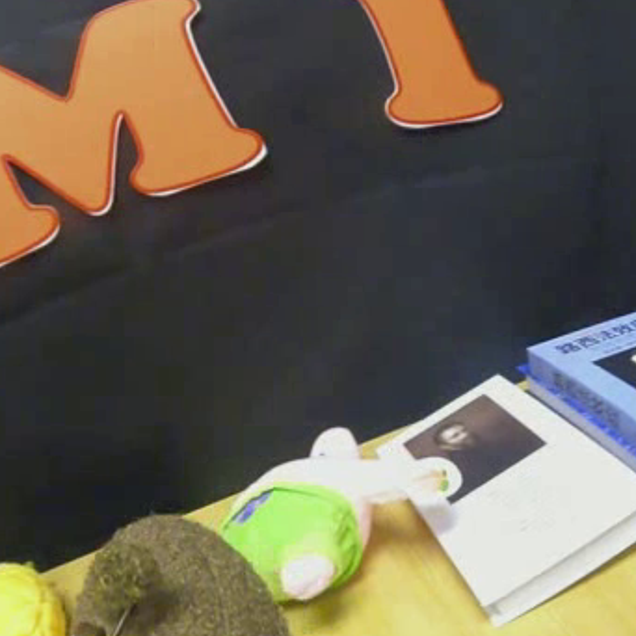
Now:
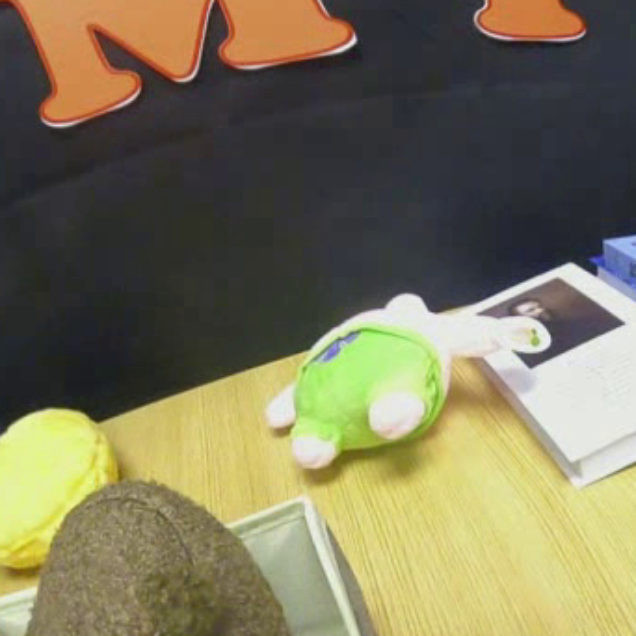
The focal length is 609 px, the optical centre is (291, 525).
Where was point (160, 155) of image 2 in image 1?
[86, 295]
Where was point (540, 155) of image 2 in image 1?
[462, 259]
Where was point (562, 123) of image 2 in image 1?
[482, 221]
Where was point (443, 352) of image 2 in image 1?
[355, 502]
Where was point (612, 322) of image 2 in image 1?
[533, 443]
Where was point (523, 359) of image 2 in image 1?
[442, 498]
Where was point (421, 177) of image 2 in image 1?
[342, 298]
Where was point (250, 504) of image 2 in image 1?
out of view
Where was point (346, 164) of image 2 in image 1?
[267, 293]
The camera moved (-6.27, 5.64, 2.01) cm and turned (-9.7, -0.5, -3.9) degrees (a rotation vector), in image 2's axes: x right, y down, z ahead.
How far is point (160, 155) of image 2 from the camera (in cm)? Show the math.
Match in image 1: (86, 295)
Lens distortion: too large to triangulate
Estimated depth ≈ 56.8 cm
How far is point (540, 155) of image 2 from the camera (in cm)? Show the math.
Match in image 1: (462, 259)
Lens distortion: too large to triangulate
Estimated depth ≈ 58.9 cm
